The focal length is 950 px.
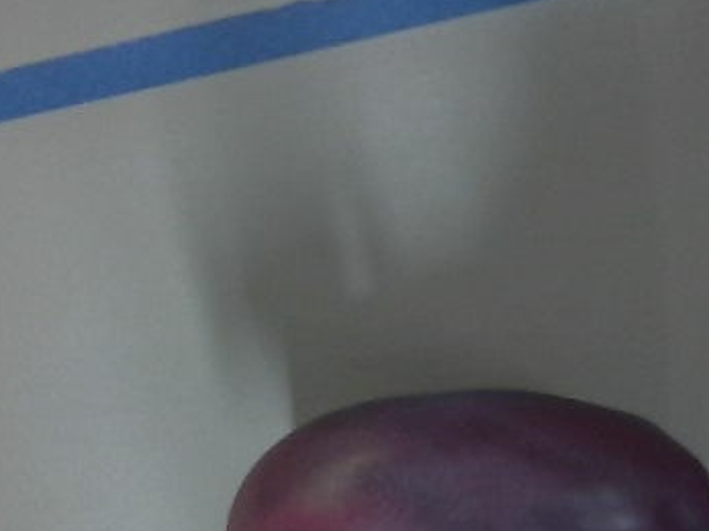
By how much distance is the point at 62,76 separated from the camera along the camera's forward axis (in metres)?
0.196

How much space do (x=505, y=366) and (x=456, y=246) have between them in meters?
0.027

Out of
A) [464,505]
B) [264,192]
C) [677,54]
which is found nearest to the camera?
[464,505]

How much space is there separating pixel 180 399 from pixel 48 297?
3.6cm

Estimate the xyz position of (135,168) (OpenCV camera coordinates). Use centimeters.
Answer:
(-4.5, -2.0, 20.0)

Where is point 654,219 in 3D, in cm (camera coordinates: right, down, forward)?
(5.9, -0.9, 18.3)

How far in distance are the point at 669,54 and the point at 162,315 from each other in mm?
116

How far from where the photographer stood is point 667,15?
0.574 ft

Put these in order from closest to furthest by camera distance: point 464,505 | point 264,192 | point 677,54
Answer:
point 464,505 < point 677,54 < point 264,192

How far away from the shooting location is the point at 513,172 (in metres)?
0.186

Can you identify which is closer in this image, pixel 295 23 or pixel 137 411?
pixel 295 23

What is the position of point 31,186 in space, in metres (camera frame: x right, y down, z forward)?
(-0.067, -0.016, 0.204)

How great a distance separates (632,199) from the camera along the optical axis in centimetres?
18.3

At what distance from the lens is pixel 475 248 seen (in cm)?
19.0

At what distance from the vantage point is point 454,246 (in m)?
0.191

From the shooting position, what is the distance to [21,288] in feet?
0.688

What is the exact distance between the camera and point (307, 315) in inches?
7.85

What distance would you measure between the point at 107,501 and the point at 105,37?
0.101m

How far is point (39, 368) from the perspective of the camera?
0.697ft

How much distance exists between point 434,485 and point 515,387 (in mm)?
52

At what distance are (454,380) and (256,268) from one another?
47 mm
